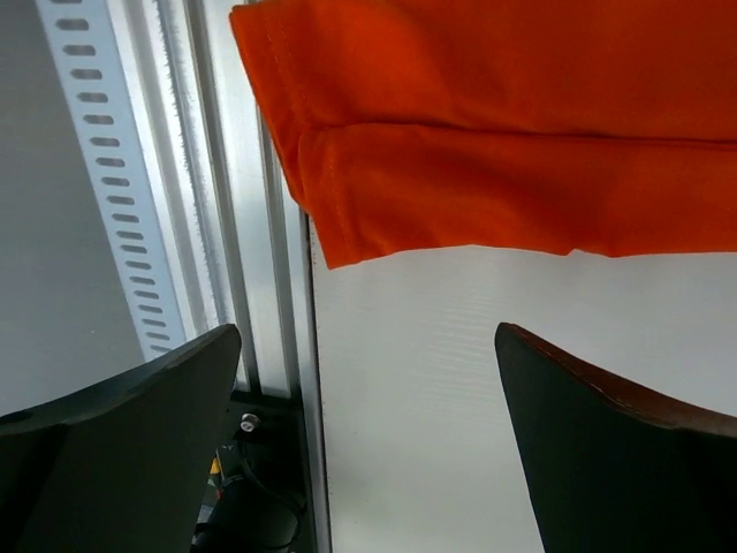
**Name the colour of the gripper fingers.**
Dark grey or black

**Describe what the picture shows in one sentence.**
Two dark gripper fingers reach over a pale flat surface with a folded orange-red cloth on it, beside silver metal rails and a strip with a row of slots.

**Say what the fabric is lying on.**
A pale, flat surface

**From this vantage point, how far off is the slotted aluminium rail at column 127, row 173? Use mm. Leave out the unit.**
245

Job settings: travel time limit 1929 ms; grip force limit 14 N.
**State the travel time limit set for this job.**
The travel time limit is 1929 ms.

